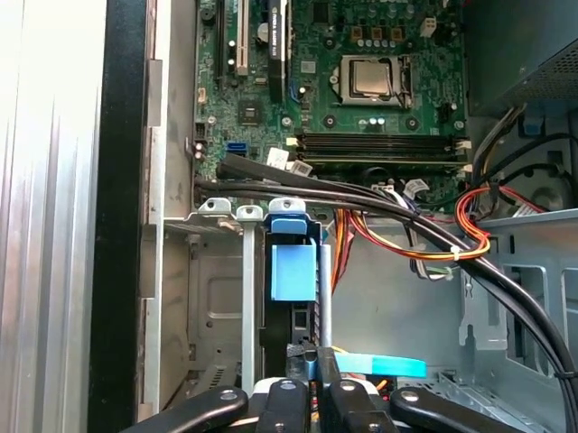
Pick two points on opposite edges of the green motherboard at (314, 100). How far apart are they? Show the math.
Actual size ≈ 24.3 cm
Endpoints: (196, 100), (464, 100)
Size in pixels = 464 − 196 = 268 px
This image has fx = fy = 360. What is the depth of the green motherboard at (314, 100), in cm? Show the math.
Depth = focal length × actual size / size in pixels = 360 × 24.3 / 268 = 32.6 cm
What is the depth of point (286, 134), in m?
0.32
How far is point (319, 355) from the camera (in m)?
0.15
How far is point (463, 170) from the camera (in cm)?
30.3
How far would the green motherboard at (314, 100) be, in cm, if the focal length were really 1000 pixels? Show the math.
Depth = focal length × actual size / size in pixels = 1000 × 24.3 / 268 = 90.7 cm
